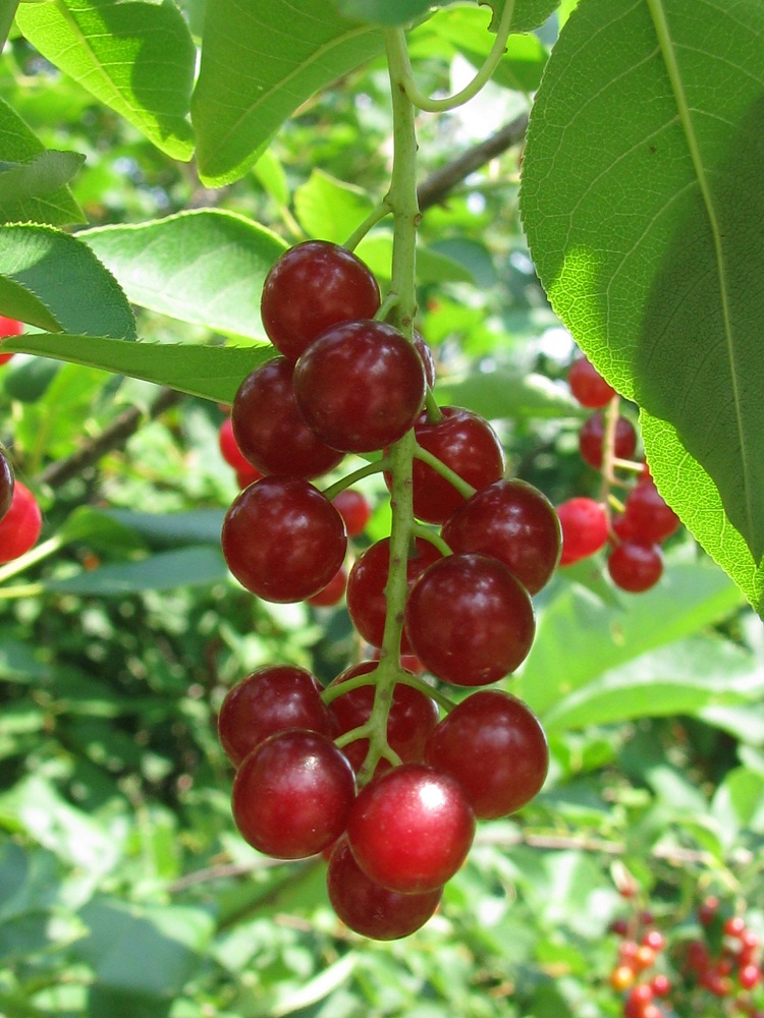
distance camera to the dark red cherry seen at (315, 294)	131 mm
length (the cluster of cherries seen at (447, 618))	53 mm
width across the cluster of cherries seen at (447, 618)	23 mm
